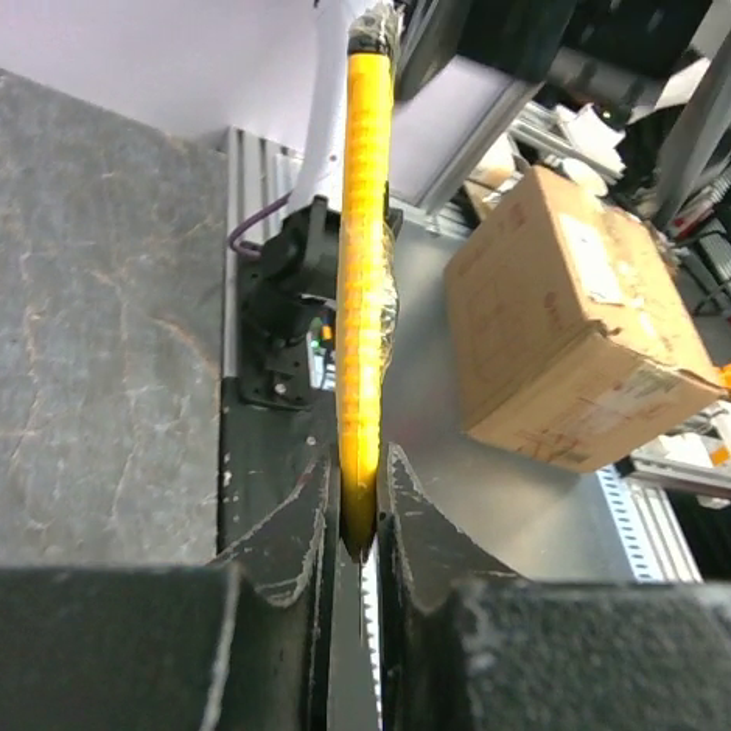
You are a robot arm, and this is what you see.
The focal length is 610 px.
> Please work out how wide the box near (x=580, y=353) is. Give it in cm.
26.1
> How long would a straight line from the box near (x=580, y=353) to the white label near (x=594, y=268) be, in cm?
11.0
